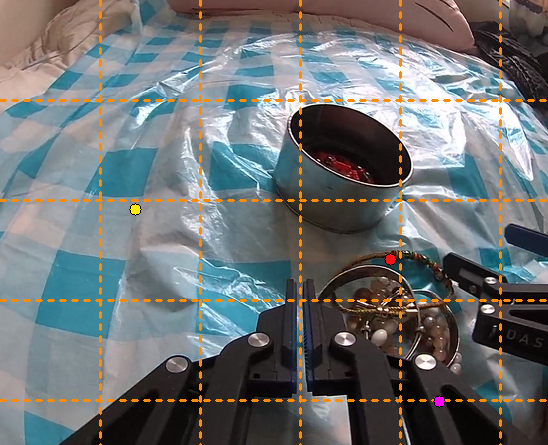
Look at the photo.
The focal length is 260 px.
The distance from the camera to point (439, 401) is 44 mm.
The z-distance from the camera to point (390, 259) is 165 mm.
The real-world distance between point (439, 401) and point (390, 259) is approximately 128 mm.
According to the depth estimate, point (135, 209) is 175 mm from the camera.
